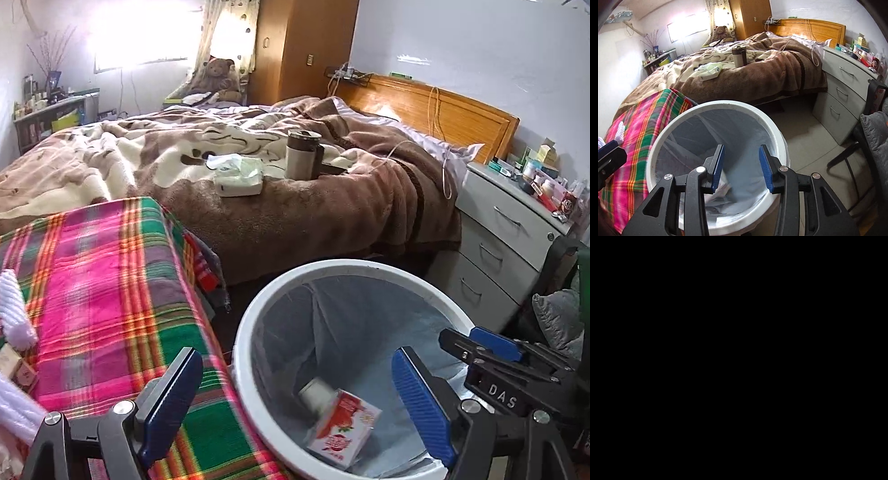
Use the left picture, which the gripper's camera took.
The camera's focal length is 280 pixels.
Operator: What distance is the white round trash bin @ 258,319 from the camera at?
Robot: Somewhere near 8.8 in.
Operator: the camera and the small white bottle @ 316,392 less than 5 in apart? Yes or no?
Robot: no
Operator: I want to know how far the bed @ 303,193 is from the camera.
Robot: Roughly 23.8 in from the viewpoint.
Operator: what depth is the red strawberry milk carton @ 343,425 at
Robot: About 9.6 in from the camera.
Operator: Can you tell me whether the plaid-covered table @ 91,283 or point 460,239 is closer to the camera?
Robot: I'd say the plaid-covered table @ 91,283.
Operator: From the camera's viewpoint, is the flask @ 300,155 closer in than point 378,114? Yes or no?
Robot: yes
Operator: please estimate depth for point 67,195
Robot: About 19.4 in.
